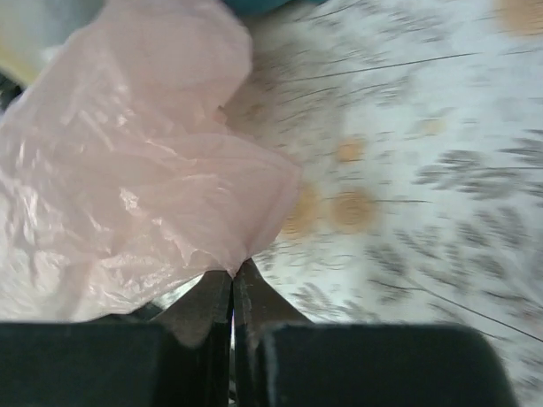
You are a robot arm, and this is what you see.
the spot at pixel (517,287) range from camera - 18.2 centimetres
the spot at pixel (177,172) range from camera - 13.7 centimetres
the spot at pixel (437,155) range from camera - 21.0 centimetres
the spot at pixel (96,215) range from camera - 13.9 centimetres
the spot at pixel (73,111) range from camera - 14.9 centimetres
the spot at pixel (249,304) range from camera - 8.8 centimetres
